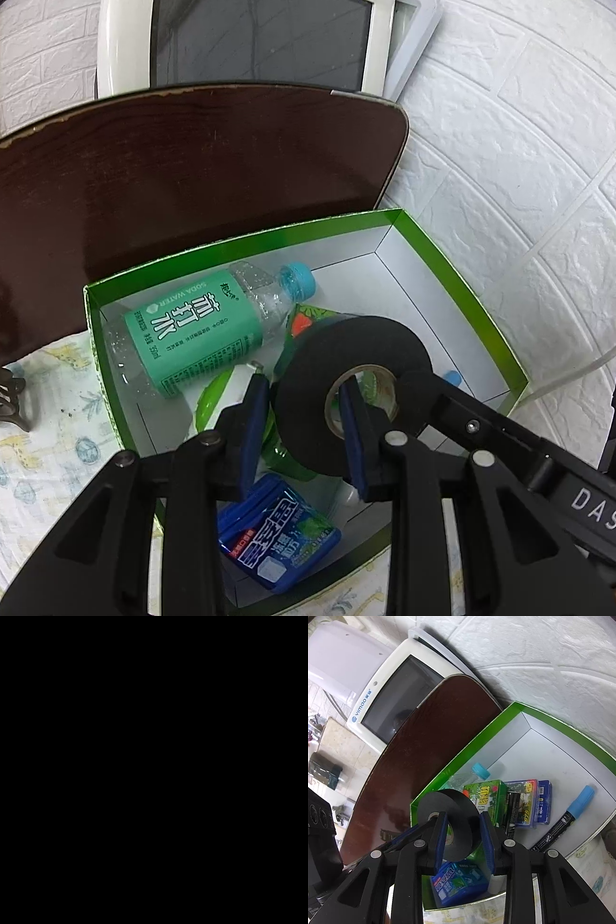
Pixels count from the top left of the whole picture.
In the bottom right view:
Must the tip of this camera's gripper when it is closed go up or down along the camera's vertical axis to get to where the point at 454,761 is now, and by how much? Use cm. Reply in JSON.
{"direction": "up", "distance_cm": 5.7}

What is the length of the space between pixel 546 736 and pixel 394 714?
0.843 ft

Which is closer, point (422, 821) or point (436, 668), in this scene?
point (422, 821)

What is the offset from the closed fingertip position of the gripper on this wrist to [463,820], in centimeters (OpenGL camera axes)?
(-0.1, 0.4, 1.5)

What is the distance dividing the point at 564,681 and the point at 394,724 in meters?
0.253

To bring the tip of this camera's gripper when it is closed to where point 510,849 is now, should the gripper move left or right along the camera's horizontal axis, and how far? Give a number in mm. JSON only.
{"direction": "right", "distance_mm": 25}

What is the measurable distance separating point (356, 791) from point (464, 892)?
0.968 meters

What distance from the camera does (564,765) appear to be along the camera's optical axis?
166 mm

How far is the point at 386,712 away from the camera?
22.2 centimetres

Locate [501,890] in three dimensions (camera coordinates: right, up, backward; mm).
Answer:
(52, -153, -135)

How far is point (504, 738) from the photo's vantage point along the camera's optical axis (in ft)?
0.778

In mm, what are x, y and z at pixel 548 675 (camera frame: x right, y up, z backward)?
(75, 84, -91)

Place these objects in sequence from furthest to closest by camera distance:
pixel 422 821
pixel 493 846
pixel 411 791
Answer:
pixel 411 791, pixel 422 821, pixel 493 846

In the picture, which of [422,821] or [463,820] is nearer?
[463,820]

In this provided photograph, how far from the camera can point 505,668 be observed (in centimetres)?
14.0

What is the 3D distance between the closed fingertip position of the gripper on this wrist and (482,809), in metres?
0.042

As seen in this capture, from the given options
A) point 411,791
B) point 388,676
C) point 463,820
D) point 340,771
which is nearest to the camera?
point 463,820

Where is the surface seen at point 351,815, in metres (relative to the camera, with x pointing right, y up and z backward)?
(-0.261, -0.102, -0.261)

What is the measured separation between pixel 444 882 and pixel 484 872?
0.060 meters

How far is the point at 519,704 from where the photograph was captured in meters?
0.196

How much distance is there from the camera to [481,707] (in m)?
0.210

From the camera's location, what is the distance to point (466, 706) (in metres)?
0.204

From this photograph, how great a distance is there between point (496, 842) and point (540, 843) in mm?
97

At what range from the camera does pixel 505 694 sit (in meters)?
0.213

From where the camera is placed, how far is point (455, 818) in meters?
0.117

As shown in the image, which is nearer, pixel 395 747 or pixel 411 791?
pixel 395 747

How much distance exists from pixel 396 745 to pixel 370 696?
116mm
